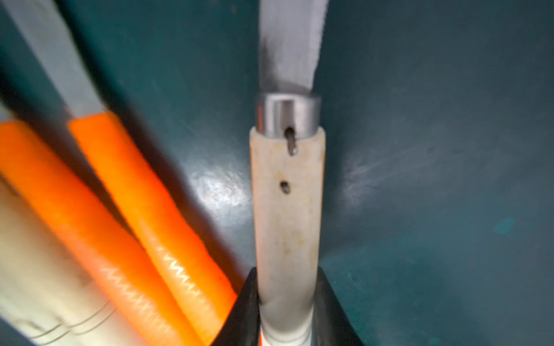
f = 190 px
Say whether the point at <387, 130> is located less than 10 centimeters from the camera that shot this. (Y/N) Y.
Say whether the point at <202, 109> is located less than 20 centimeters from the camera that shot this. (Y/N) Y.
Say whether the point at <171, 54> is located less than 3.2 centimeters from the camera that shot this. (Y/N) N.
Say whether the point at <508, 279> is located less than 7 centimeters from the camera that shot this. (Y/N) N.
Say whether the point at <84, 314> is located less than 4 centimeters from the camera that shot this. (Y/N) N.
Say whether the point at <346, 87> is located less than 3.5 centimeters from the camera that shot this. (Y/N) N.
